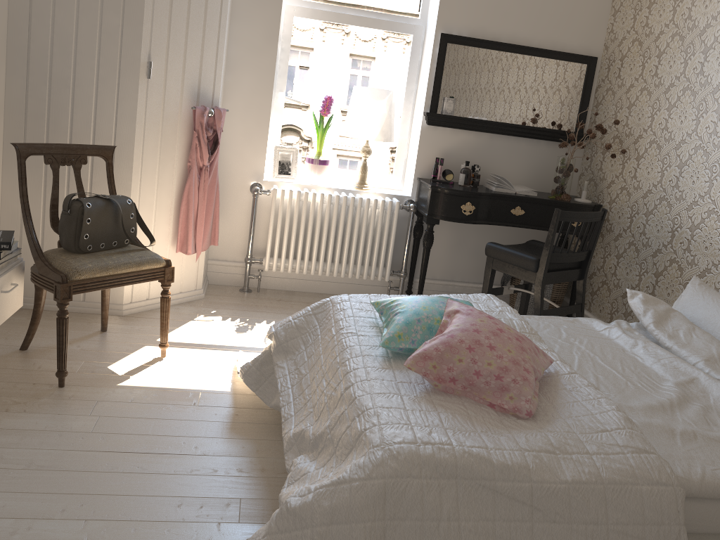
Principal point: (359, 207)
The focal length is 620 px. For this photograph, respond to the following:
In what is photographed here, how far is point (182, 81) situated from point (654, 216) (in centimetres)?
261

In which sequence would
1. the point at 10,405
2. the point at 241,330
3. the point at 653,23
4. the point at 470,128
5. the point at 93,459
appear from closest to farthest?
the point at 93,459
the point at 10,405
the point at 241,330
the point at 653,23
the point at 470,128

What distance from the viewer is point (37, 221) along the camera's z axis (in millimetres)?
3091

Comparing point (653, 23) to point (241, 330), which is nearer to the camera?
point (241, 330)

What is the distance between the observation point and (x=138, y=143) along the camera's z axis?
3.11m

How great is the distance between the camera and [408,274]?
13.5ft

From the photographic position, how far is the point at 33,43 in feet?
9.66

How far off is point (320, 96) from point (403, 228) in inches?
40.1

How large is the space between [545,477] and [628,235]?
250 cm

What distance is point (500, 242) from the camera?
4166mm

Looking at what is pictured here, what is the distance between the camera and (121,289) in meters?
3.21

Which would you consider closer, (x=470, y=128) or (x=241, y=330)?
(x=241, y=330)

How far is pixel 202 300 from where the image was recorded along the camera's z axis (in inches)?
142

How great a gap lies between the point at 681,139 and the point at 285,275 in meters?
2.40

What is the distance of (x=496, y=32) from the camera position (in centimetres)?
391

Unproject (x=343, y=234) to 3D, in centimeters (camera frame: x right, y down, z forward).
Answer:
(-11, 17, 397)

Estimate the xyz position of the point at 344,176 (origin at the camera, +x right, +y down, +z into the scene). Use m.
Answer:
(-0.11, -0.21, 4.18)

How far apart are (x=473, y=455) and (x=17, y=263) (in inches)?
77.8

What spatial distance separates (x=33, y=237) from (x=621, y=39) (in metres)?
3.42

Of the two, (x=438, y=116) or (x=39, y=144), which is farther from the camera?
(x=438, y=116)

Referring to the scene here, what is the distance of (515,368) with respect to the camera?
1.63m

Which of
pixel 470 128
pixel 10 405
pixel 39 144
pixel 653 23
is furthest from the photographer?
pixel 470 128

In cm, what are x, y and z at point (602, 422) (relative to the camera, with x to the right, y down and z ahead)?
(60, 54, 155)
